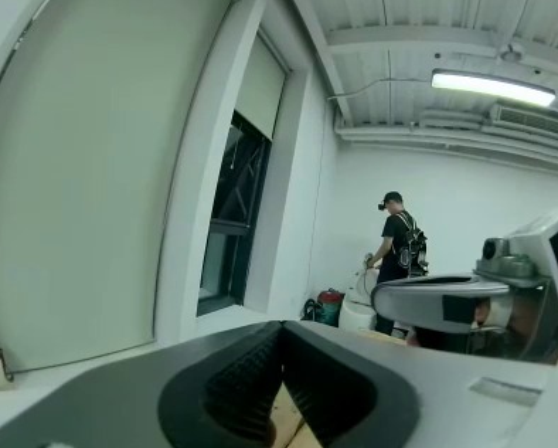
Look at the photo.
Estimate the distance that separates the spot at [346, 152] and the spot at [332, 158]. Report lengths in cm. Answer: Roughly 46.3 centimetres in a straight line.
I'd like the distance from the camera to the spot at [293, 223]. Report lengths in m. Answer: About 1.865 metres.
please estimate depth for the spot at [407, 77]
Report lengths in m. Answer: It's about 1.786 metres away.
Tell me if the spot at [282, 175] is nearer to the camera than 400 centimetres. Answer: Yep.
